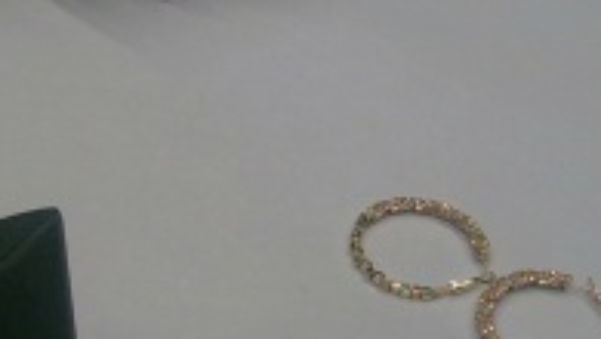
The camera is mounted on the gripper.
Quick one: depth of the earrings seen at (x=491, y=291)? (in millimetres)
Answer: 195 millimetres
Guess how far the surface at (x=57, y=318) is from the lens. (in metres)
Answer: 0.084 metres
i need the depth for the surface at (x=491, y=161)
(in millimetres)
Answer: 252 millimetres
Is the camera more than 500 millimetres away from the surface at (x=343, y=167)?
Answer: No
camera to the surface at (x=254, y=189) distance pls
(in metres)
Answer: 0.232 metres
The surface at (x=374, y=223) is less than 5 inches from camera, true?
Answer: No
